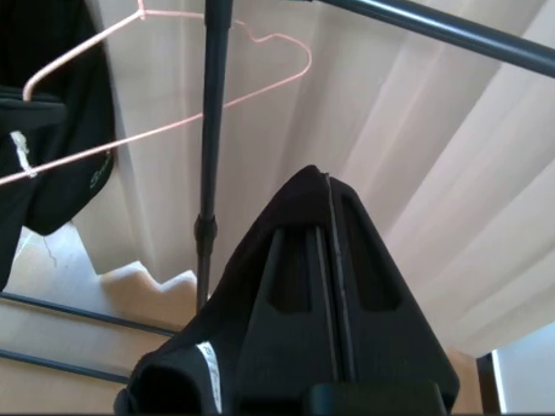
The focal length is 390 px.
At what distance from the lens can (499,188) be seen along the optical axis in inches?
28.82

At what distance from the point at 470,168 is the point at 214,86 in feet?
1.76

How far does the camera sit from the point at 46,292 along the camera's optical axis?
4.280 feet

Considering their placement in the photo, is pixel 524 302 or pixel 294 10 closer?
pixel 294 10

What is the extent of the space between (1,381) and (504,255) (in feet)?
4.62

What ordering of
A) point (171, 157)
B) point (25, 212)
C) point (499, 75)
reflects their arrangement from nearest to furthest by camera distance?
point (499, 75), point (25, 212), point (171, 157)

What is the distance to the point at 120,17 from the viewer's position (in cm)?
61.5

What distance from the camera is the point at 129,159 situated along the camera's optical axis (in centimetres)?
85.8

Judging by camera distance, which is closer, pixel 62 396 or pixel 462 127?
pixel 462 127

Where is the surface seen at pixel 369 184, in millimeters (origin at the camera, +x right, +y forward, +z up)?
(196, 824, 50)

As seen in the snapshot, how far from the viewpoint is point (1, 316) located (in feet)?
4.09

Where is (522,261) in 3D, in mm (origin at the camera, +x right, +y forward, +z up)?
(590, 913, -129)

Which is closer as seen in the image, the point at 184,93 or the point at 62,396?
the point at 184,93

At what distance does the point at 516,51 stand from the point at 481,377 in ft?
4.62

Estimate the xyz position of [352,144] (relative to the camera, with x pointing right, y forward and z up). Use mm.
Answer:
(139, 716, 116)

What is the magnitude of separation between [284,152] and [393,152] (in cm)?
23.3

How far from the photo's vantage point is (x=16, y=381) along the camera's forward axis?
45.15 inches

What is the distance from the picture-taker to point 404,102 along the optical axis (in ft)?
2.09

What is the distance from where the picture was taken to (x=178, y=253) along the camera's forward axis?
1.27 metres

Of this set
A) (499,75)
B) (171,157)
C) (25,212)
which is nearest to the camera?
(499,75)

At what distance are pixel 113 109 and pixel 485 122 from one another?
66.4 cm

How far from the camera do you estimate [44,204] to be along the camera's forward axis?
2.356 ft

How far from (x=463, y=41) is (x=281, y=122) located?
0.50 m
